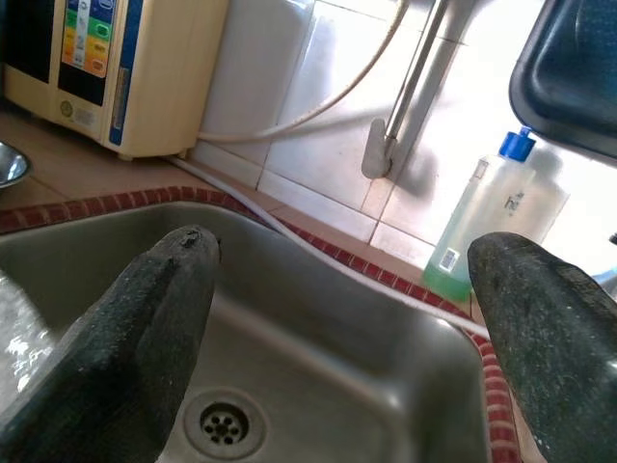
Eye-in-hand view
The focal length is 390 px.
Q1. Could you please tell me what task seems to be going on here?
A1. The gripper seems to be working at a kitchen sink, possibly to wash something, though the exact task isn't clear.

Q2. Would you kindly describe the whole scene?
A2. Two dark gripper fingers reach over a stainless steel sink edged with small reddish tiles. Behind it are a white tiled wall, a cream-coloured appliance with a colourful panel, and a clear bottle with a blue cap and green liquid. A pale hose runs along the back edge of the sink.

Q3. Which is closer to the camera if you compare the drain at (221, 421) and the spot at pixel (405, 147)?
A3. the drain at (221, 421)

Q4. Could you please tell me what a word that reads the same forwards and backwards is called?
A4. It is called a palindrome.

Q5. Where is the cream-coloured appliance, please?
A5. On the counter beside the sink

